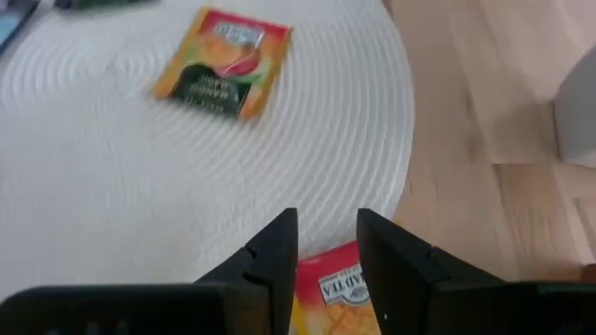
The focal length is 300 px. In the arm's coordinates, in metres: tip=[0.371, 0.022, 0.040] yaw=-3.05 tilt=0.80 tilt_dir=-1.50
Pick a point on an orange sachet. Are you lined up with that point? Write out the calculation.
Orange sachet: pixel (336, 293)
Spot straight below the gripper: (321, 244)
Error right in the picture ~ 0.006 m
Error up in the picture ~ -0.024 m
Picture right, in the arm's axes = (cos(yaw), sin(yaw)) = (cos(-3.05), sin(-3.05)) = (-0.996, -0.091)
Picture up, in the arm's axes = (-sin(yaw), cos(yaw)) = (0.091, -0.996)
Move = error right * picture right + error up * picture up = 0.006 * (-0.996, -0.091) + (-0.024) * (0.091, -0.996) = (-0.008, 0.023) m
New position = tip + move = (0.371, 0.022) + (-0.008, 0.023) = (0.363, 0.045) m
Distance to move = sqrt((-0.008)**2 + 0.023**2) = 0.024 m
Lined up (within 0.02 m)? 0.024 >= 0.02, so no
